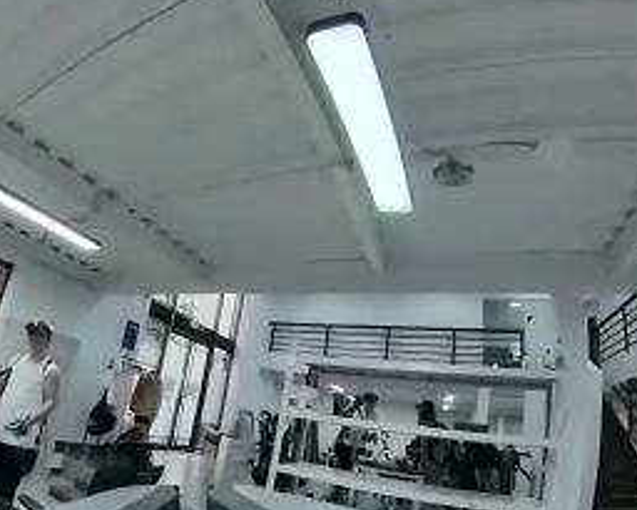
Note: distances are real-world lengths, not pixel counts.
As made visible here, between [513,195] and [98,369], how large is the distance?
5.360 m

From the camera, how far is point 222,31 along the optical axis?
1.547 meters

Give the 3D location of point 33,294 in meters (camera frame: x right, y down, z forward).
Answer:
(-3.607, 0.460, 3.885)

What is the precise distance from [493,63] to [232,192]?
1.839 meters

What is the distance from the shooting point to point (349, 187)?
2294 millimetres

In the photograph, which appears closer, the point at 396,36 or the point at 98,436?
the point at 396,36

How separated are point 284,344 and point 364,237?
4.062m

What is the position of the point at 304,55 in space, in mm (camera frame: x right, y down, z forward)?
(-22, -851, 1577)

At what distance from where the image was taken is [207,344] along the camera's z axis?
579.1 cm

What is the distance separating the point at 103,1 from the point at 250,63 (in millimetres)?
730

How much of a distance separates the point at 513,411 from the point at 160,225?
315.08 inches

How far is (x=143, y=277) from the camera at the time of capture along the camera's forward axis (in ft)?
14.826

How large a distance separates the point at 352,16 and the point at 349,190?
3.926 ft

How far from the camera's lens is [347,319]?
24.086 feet

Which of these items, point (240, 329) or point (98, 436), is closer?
point (98, 436)

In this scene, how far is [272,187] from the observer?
2.692 metres

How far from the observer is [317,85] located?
67.08 inches

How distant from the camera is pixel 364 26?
120.4cm

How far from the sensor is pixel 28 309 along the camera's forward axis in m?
3.793

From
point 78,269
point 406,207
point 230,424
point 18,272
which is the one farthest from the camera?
point 230,424

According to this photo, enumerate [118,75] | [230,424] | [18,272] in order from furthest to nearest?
[230,424] > [18,272] > [118,75]

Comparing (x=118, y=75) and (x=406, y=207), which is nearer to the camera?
(x=118, y=75)

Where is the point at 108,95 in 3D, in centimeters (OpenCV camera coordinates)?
(-111.6, -94.1, 182.9)
